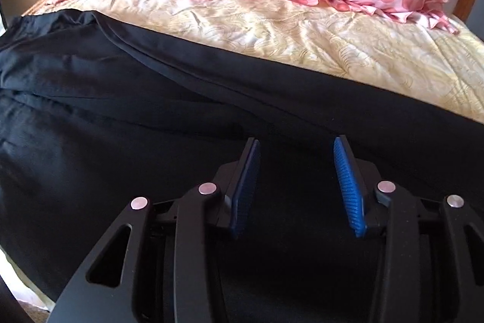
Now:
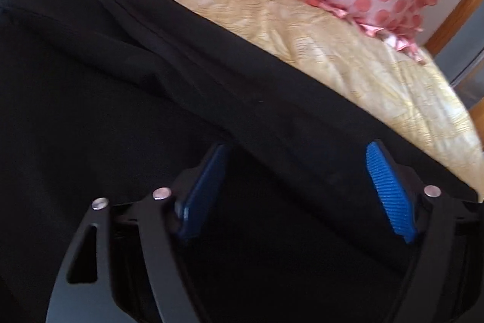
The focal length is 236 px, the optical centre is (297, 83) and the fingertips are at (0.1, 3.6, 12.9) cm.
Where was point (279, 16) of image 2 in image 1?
[318, 32]
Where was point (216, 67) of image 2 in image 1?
[283, 100]
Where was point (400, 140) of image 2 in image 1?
[452, 117]
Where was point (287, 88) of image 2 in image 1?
[347, 100]
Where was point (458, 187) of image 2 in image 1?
out of view
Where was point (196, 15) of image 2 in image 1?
[244, 56]
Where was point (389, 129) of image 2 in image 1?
[440, 109]
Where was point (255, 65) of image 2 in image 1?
[314, 87]
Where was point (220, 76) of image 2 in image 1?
[289, 107]
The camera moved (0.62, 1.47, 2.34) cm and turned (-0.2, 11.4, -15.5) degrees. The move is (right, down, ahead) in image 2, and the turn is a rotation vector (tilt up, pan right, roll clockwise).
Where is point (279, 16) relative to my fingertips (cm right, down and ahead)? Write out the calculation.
Match in image 1: (318, 32)
Lens distortion: too large to triangulate
Estimated depth ≈ 25.9 cm
Right of the camera ≈ -2.1 cm
Down from the camera ≈ -7.6 cm
From the fingertips = (right, down, depth) - fingertips = (-2.1, -7.6, 25.9) - (0.1, 3.6, 12.9) = (-2.2, -11.2, 13.0) cm
Is that point where the fingertips would close? no
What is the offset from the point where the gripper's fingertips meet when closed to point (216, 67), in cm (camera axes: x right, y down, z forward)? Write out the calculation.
Match in image 1: (283, 100)
Lens distortion: too large to triangulate
Estimated depth ≈ 14.8 cm
Right of the camera ≈ -5.3 cm
Down from the camera ≈ -1.1 cm
From the fingertips = (right, down, depth) - fingertips = (-5.3, -1.1, 14.8) - (0.1, 3.6, 12.9) = (-5.4, -4.7, 1.9) cm
Is that point where the fingertips would close? no
